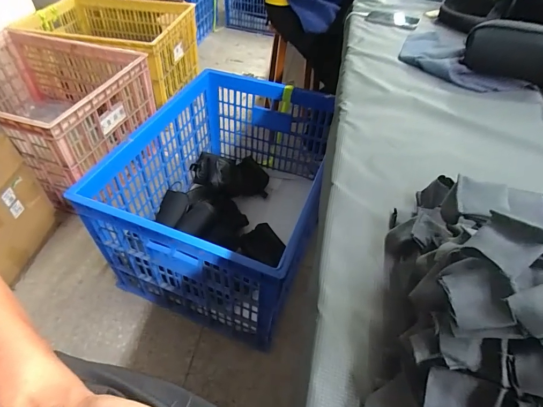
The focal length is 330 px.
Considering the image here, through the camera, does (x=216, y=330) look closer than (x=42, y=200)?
Yes

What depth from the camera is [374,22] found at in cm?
103.3

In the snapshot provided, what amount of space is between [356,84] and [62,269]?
1323 mm

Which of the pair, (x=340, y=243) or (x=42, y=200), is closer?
(x=340, y=243)

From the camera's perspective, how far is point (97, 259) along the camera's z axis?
1.34 m

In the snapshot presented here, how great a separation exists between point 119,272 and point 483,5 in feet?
4.75

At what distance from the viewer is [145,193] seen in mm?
1251

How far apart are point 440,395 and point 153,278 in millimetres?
995

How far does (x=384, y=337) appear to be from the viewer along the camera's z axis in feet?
1.21

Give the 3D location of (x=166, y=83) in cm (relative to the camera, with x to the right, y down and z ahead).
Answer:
(-67.3, -76.6, 207.1)

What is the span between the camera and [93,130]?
53.86 inches

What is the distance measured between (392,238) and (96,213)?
30.11 inches

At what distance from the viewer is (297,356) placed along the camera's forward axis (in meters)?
1.22

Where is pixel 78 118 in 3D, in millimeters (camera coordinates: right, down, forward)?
(-772, -341, 1262)

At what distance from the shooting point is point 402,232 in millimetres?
436

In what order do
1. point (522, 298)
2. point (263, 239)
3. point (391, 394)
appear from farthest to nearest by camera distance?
1. point (263, 239)
2. point (391, 394)
3. point (522, 298)

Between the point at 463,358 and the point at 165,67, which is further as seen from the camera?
the point at 165,67

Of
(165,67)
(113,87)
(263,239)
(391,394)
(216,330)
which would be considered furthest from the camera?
(165,67)

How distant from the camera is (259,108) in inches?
59.91

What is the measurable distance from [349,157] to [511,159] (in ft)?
0.93

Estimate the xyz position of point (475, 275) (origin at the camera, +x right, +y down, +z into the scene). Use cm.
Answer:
(15.4, 5.5, 26.8)

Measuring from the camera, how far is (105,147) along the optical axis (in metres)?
1.49

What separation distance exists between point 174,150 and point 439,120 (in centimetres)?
104.5
